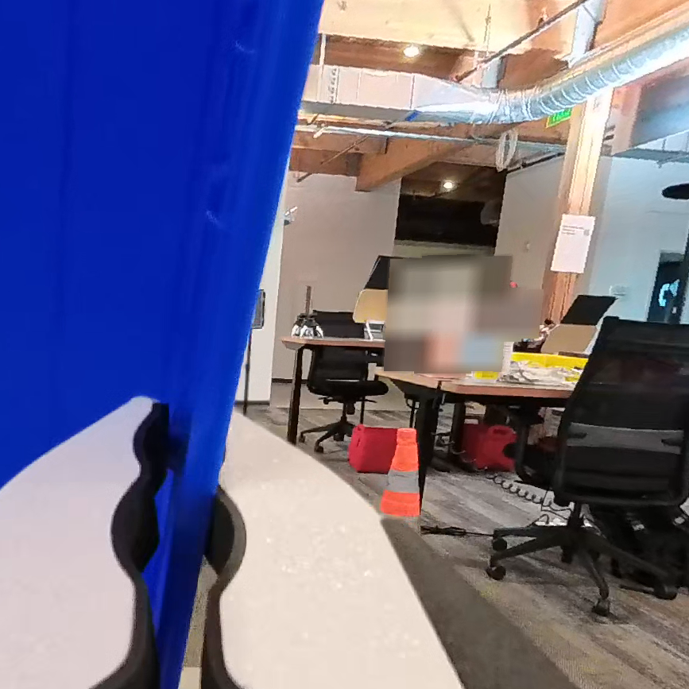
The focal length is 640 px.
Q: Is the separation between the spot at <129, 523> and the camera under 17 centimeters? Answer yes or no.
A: yes
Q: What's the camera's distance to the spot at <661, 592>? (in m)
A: 2.739 meters or so.
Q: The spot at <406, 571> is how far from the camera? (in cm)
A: About 8.6 centimeters from the camera.
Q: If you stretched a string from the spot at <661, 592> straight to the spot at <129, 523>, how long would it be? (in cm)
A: 307.9 centimeters or so.
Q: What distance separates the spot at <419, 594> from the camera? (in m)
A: Roughly 0.082 meters.
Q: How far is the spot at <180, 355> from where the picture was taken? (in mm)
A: Looks like 177 millimeters.
